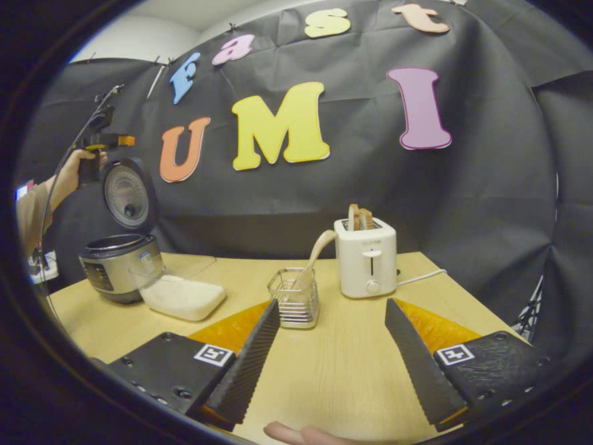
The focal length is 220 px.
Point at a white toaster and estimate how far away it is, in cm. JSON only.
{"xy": [366, 248], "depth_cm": 41.4}
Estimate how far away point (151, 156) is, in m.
0.788
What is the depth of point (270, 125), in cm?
65.3
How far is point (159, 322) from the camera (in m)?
0.324
